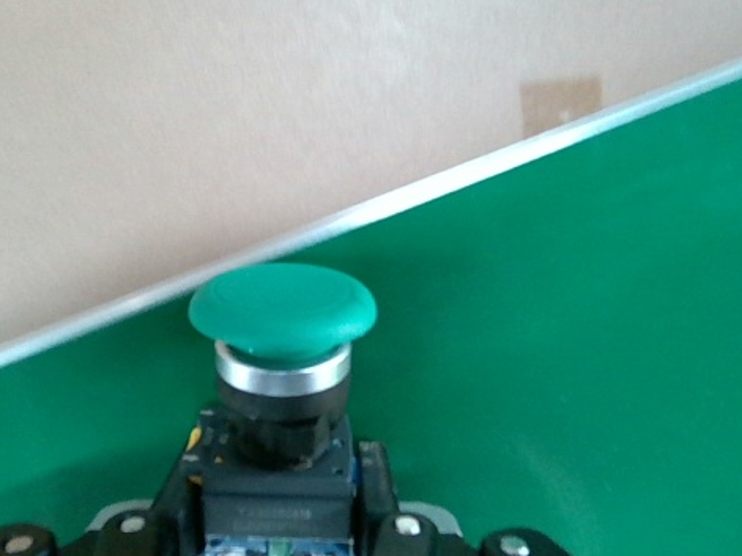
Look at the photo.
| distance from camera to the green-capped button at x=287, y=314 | 12.2 cm. |
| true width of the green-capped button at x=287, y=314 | 3.8 cm. |
